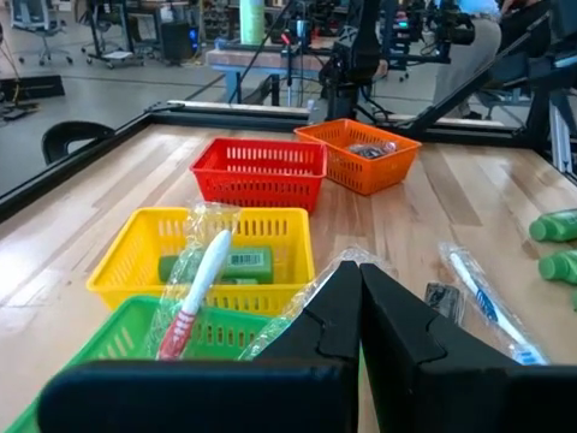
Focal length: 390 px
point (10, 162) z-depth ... 278 centimetres
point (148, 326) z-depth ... 26 centimetres
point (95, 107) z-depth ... 393 centimetres
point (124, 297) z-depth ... 27 centimetres
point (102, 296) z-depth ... 27 centimetres
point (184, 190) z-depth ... 53 centimetres
